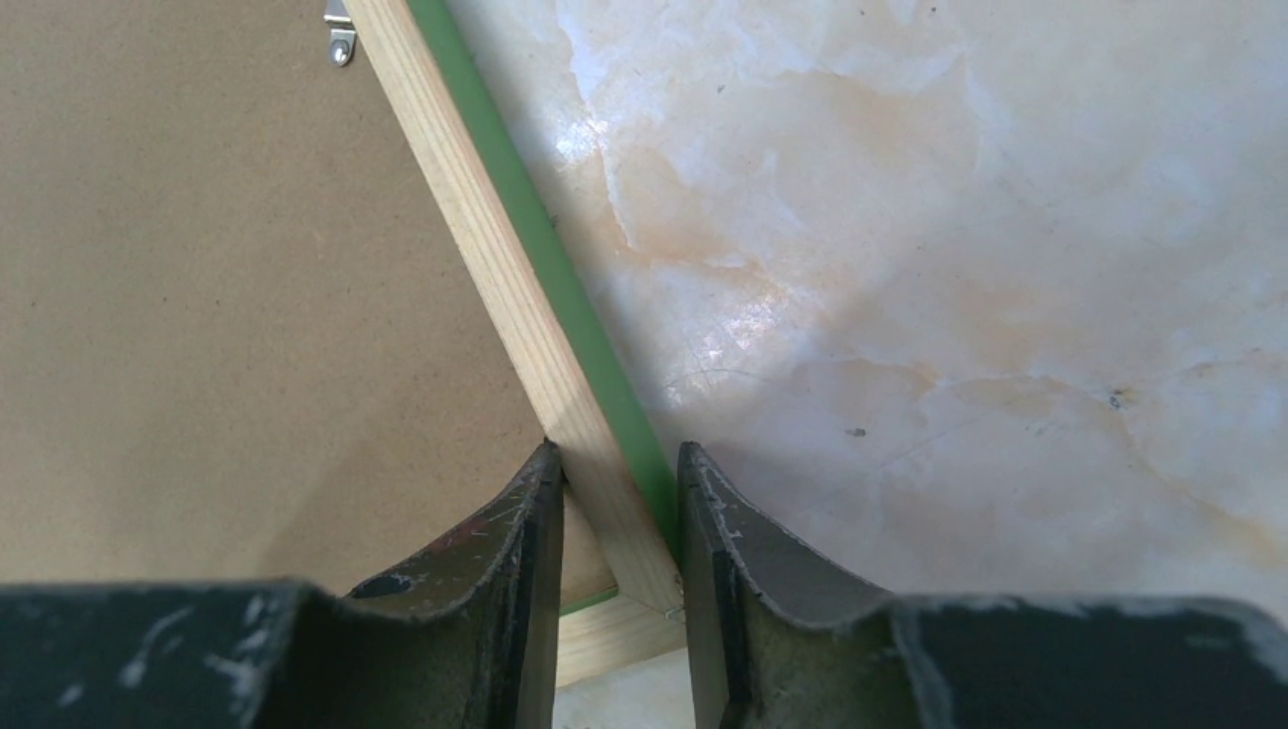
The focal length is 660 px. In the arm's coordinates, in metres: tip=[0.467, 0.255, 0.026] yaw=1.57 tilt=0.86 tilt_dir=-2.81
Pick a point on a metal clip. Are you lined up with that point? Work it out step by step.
Metal clip: at (342, 56)
Spot straight below the gripper: (627, 459)
Error right in the picture ≈ -0.073 m
Error up in the picture ≈ 0.096 m
Picture right, in the arm's axes = (cos(yaw), sin(yaw)) = (cos(1.57), sin(1.57)) = (0.001, 1.000)
Picture up, in the arm's axes = (-sin(yaw), cos(yaw)) = (-1.000, 0.001)
Move = error right × picture right + error up × picture up = -0.073 × (0.001, 1.000) + 0.096 × (-1.000, 0.001) = (-0.096, -0.073) m
Goal = tip + move = (0.467, 0.255) + (-0.096, -0.073) = (0.371, 0.182) m
Distance to move = √((-0.096)² + (-0.073)²) = 0.121 m
Lined up (within 0.02 m)? 0.121 ≥ 0.02, so no
